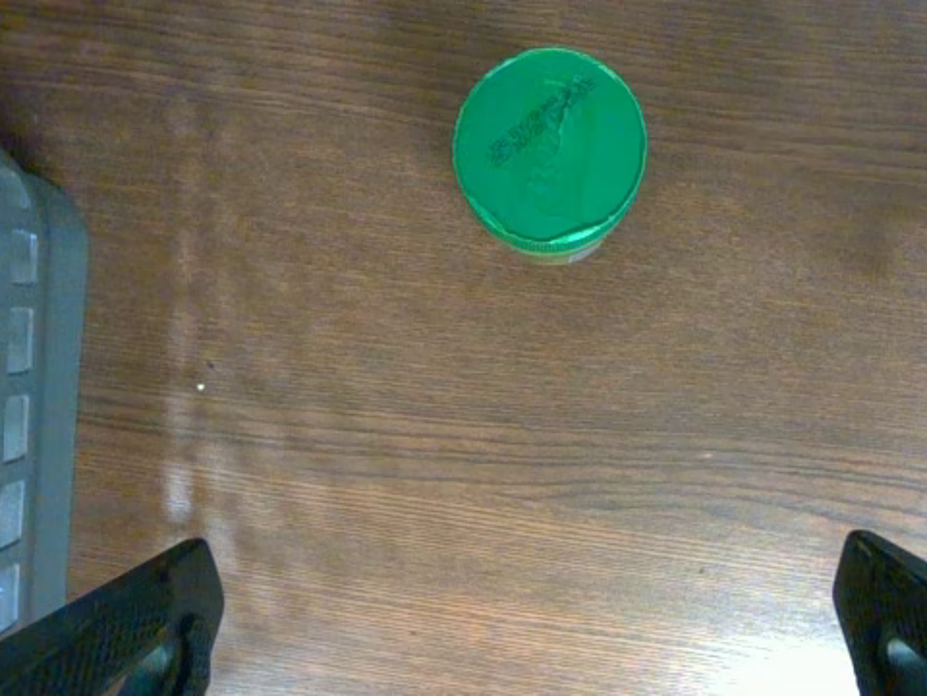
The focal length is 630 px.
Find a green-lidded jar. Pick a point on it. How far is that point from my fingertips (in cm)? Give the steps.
Where the fingertips would meet: at (525, 571), depth ~ 9.5 cm
Green-lidded jar: at (551, 132), depth ~ 21.0 cm
Ahead = object depth - fingertip depth = 21.0 - 9.5 = 11.5 cm
Right of the fingertips ~ 0.7 cm
Down from the fingertips ~ -10.6 cm
Total distance = sqrt(ahead**2 + right**2 + down**2) = sqrt(11.5**2 + 0.7**2 + (-10.6)**2) = 15.7 cm
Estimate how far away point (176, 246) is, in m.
0.304
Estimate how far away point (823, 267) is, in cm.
29.3
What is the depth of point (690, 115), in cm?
29.2
